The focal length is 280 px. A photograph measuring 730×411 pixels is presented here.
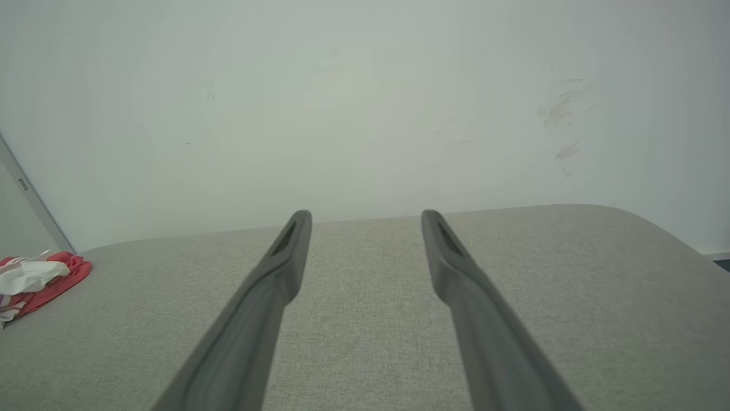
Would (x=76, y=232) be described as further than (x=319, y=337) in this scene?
Yes

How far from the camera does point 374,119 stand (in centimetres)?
60.2

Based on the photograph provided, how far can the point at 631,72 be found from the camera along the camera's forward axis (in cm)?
50.3

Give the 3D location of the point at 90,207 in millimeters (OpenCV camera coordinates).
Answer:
(-831, 14, 813)

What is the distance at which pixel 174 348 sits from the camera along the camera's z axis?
0.928 feet

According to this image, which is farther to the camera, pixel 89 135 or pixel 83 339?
pixel 89 135

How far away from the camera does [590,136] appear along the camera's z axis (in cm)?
56.0

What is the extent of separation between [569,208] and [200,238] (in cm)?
66.6

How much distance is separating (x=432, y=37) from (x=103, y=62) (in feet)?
2.473

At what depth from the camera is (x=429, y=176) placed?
640 millimetres

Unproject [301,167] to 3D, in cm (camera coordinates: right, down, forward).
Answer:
(-15.1, -8.6, 66.9)

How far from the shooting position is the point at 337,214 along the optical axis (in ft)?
2.334

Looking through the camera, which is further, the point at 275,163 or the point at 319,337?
the point at 275,163

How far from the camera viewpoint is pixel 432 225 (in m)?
0.095

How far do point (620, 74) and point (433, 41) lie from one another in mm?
360

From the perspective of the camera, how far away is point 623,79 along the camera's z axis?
509 mm

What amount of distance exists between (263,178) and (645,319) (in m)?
0.700

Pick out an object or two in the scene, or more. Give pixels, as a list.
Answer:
- garment [34,283]
